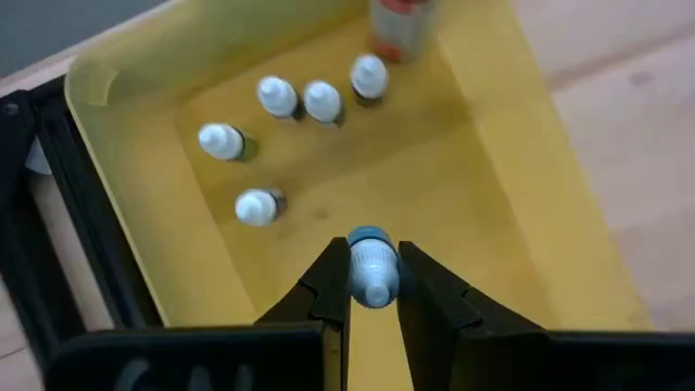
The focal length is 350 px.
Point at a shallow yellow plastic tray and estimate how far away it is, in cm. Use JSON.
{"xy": [510, 196], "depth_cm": 20.3}
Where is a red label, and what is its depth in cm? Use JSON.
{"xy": [391, 51], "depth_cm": 19.2}
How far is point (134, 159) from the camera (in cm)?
21.4
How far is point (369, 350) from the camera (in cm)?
21.2
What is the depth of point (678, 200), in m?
0.20
